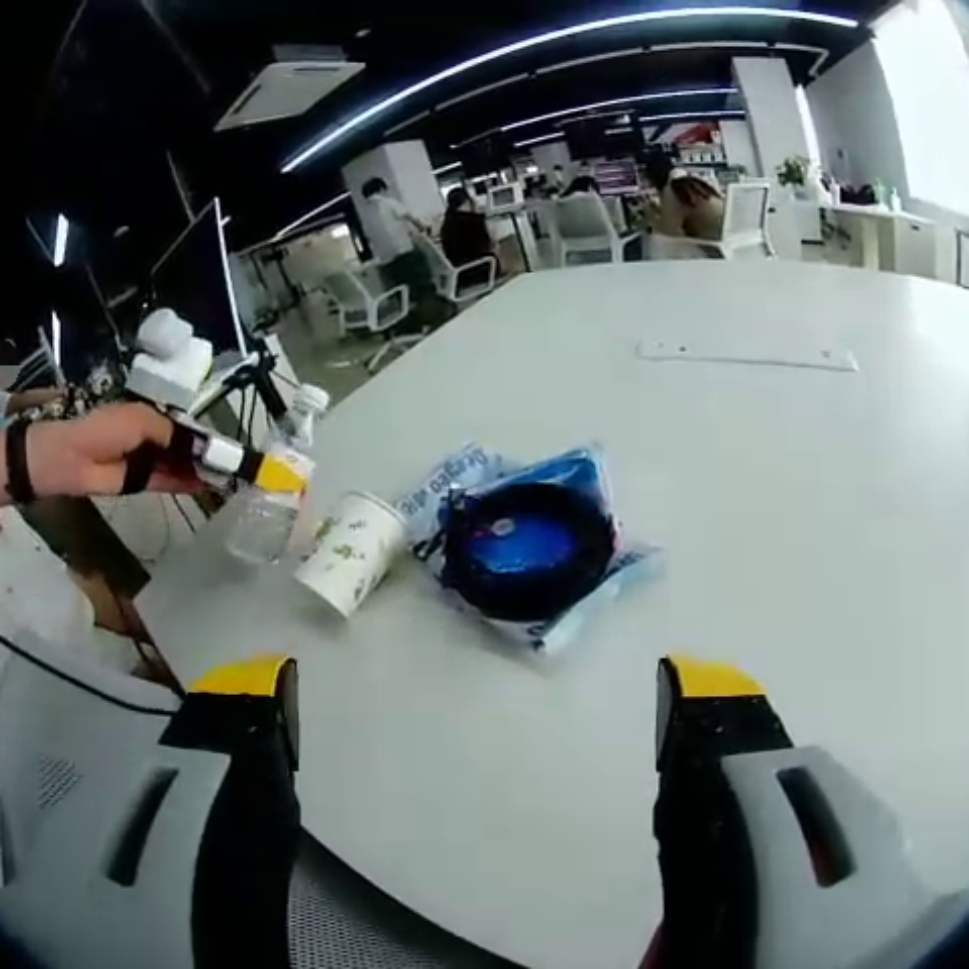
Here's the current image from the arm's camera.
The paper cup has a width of 57 mm.
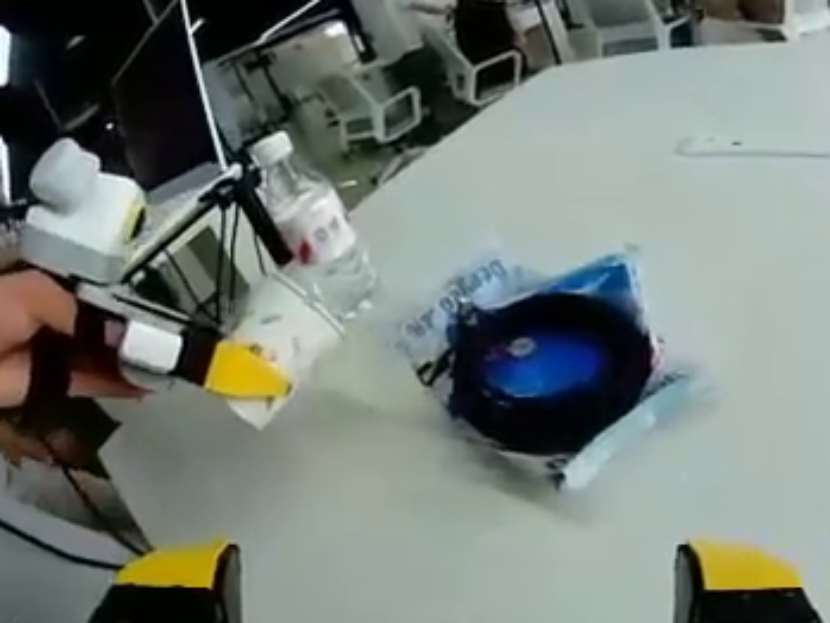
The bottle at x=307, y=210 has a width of 58 mm.
